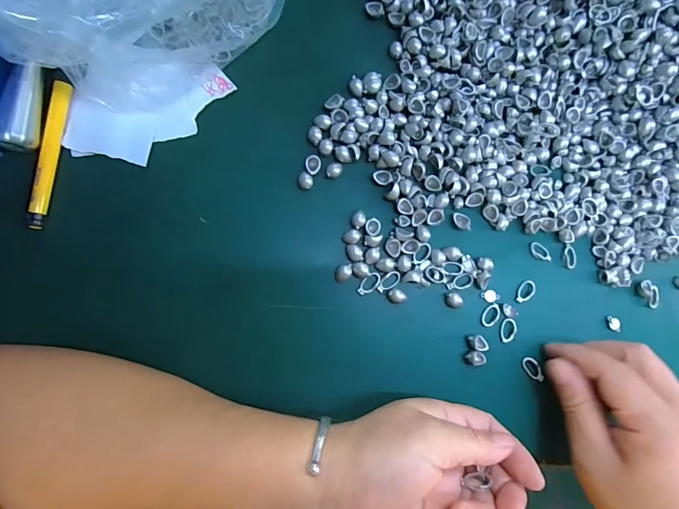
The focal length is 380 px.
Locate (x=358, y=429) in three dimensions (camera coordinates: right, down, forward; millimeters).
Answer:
(10, 94, 201)

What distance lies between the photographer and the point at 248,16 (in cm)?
25.0

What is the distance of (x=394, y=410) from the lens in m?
0.205

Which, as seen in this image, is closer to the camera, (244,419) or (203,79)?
(244,419)

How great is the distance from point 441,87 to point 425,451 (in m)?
0.229

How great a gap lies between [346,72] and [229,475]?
25.6 centimetres

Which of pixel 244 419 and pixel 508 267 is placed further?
pixel 508 267

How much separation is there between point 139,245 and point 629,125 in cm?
34.6

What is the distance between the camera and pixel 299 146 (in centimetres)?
25.2

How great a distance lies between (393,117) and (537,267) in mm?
147

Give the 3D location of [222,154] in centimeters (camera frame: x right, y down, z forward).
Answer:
(-7.7, -6.6, 24.9)

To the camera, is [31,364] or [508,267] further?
[508,267]

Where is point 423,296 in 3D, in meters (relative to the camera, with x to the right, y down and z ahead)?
(0.057, 0.029, 0.255)

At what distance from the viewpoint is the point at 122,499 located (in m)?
0.173

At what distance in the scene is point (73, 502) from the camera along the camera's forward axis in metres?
0.168

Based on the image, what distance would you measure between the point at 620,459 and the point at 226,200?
0.900 feet

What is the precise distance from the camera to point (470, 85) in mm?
264

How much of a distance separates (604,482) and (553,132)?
0.224 m

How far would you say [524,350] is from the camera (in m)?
0.259

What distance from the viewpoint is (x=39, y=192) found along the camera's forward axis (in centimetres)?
22.5

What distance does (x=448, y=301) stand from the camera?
254 millimetres
